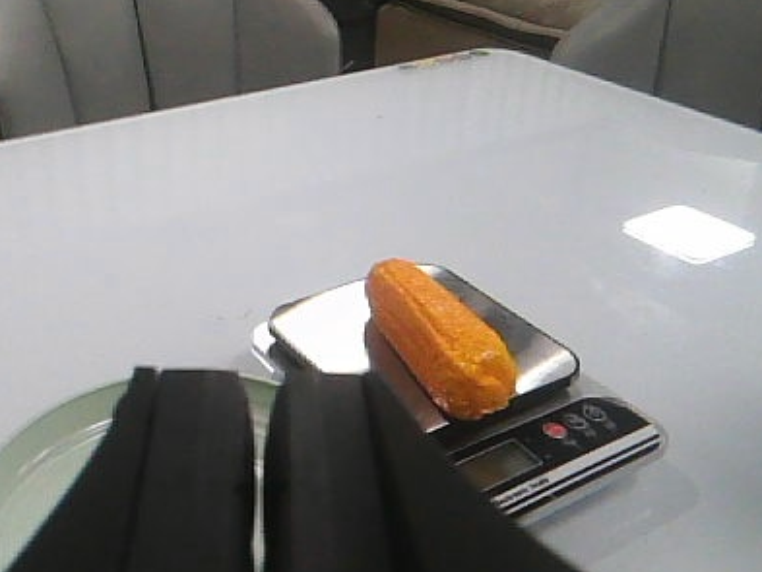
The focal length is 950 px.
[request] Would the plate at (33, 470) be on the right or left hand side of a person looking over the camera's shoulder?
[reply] Left
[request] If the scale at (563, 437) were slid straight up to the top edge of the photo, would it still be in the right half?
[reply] Yes
